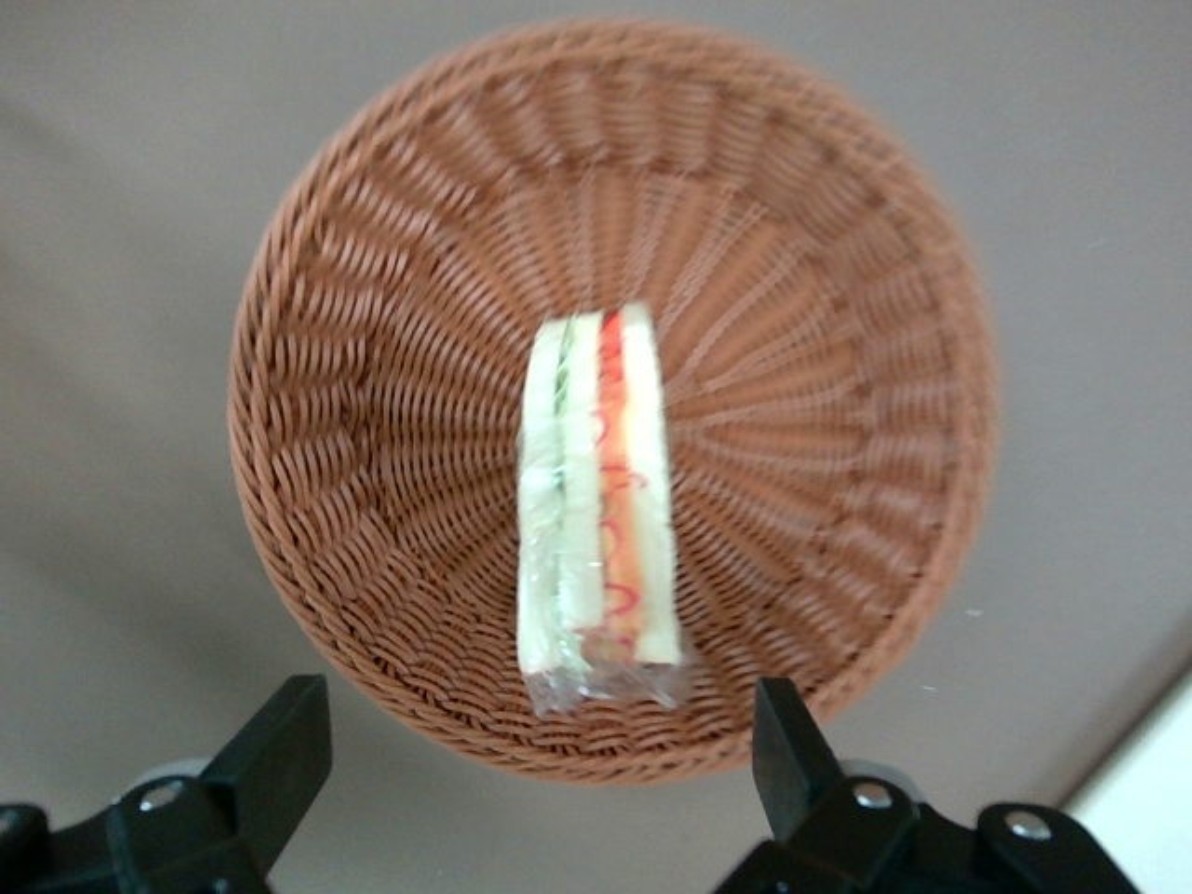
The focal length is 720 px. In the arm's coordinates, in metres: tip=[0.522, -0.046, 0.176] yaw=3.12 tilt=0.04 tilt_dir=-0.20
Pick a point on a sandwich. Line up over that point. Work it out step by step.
Sandwich: pixel (596, 513)
Spot straight below the gripper: (566, 604)
Error right in the picture: about 0.009 m
Error up in the picture: about 0.023 m
Picture right, in the arm's axes = (cos(yaw), sin(yaw)) = (cos(3.12), sin(3.12)) = (-1.000, 0.022)
Picture up, in the arm's axes = (-sin(yaw), cos(yaw)) = (-0.022, -1.000)
Move = error right * picture right + error up * picture up = 0.009 * (-1.000, 0.022) + 0.023 * (-0.022, -1.000) = (-0.010, -0.023) m
New position = tip + move = (0.522, -0.046) + (-0.010, -0.023) = (0.512, -0.069) m
Distance to move = sqrt((-0.010)^2 + (-0.023)^2) = 0.025 m
Lined up to begin with (within 0.02 m)? 0.025 >= 0.02, so no
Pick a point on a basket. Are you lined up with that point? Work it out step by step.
Basket: pixel (375, 280)
Spot straight below the gripper: (566, 604)
Error right in the picture: about -0.085 m
Error up in the picture: about 0.103 m
Picture right, in the arm's axes = (cos(yaw), sin(yaw)) = (cos(3.12), sin(3.12)) = (-1.000, 0.022)
Picture up, in the arm's axes = (-sin(yaw), cos(yaw)) = (-0.022, -1.000)
Move = error right * picture right + error up * picture up = -0.085 * (-1.000, 0.022) + 0.103 * (-0.022, -1.000) = (0.083, -0.105) m
New position = tip + move = (0.522, -0.046) + (0.083, -0.105) = (0.605, -0.151) m
Distance to move = sqrt(0.083^2 + (-0.105)^2) = 0.134 m
Lined up (within 0.02 m)? 0.134 >= 0.02, so no
